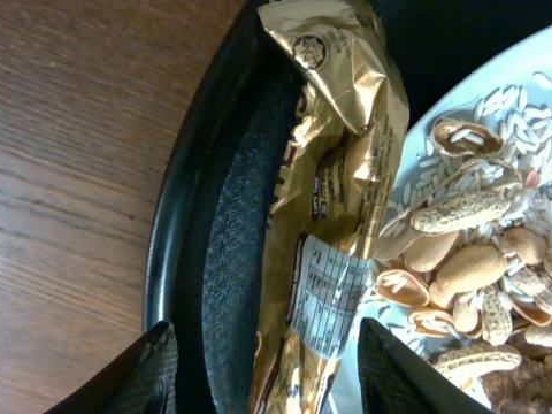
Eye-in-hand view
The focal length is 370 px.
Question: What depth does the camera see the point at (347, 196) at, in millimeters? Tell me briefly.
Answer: Along the camera's viewing axis, the point at (347, 196) is 92 mm out.

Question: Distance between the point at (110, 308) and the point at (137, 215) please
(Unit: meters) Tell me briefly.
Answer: Taking depth into account, the point at (110, 308) and the point at (137, 215) are 0.039 m apart.

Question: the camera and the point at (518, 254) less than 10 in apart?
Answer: yes

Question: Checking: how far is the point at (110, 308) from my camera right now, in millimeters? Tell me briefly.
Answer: The camera is separated from the point at (110, 308) by 139 mm.

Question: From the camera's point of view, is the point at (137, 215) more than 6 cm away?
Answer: yes

